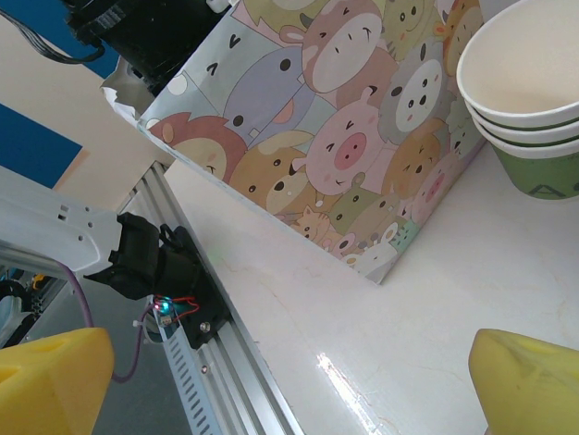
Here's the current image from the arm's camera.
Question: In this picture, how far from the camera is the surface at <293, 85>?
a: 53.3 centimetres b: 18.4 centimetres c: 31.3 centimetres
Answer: b

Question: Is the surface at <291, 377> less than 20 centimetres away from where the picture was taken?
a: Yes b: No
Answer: b

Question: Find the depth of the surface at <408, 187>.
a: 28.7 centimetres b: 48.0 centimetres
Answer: a

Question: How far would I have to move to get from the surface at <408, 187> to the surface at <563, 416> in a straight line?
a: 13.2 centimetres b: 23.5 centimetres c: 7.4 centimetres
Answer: b

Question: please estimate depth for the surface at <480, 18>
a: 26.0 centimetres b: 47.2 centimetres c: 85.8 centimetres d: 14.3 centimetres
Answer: a

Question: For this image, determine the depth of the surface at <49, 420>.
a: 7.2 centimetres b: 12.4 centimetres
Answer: a

